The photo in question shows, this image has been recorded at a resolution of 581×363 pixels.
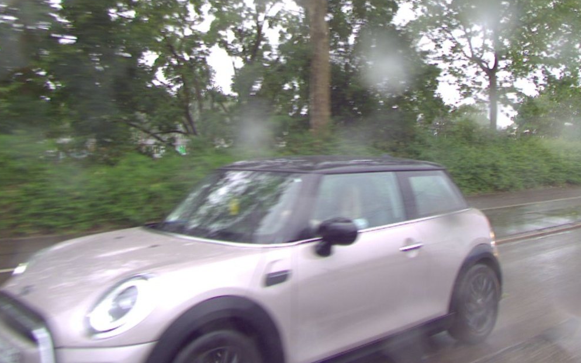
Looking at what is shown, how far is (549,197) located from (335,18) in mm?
7535

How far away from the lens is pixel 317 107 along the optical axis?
1431 cm

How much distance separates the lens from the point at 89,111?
41.4ft

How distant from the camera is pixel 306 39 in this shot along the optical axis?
14622mm

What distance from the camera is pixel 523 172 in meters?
17.8

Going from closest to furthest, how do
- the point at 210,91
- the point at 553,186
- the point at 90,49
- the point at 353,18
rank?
the point at 90,49 < the point at 353,18 < the point at 553,186 < the point at 210,91

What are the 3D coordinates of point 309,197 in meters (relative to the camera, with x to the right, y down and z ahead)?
(0.17, 0.13, 5.11)

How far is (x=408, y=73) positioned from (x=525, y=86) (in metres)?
8.06

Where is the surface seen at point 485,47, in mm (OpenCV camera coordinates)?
(7480, -4935, 21862)

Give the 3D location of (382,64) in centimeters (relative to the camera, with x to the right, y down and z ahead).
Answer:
(228, -279, 1414)

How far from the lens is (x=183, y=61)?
815 inches

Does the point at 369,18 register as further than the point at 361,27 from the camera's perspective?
Yes

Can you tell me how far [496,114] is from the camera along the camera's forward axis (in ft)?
70.2

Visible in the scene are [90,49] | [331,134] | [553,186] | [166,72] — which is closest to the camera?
[90,49]

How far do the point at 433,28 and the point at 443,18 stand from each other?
2374 millimetres

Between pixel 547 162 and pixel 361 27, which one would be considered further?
pixel 547 162

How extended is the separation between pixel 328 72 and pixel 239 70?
137 inches

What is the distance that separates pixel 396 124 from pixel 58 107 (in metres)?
8.42

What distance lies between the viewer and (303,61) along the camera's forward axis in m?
14.3

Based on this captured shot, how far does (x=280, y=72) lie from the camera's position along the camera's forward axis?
14.1 meters

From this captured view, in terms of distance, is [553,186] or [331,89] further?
[553,186]

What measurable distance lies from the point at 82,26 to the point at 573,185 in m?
16.8

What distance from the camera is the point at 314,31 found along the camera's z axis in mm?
14158
